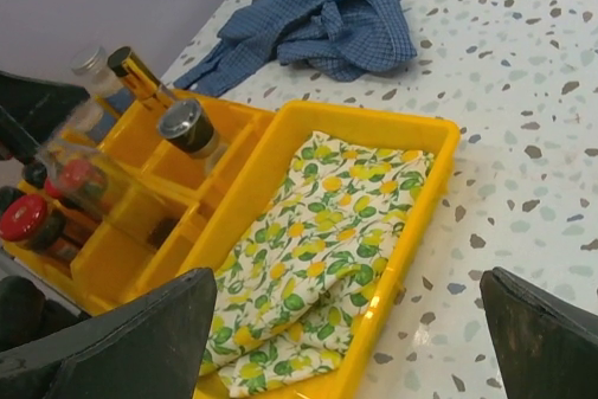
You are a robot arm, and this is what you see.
> open gripper how much for the glossy red lid at 26,214?
A) 120 mm
B) 67 mm
C) 216 mm
B
> Compare the depth of the lemon-print cloth at 297,277 and the glossy red lid at 26,214. Which is farther?
A) the glossy red lid
B) the lemon-print cloth
A
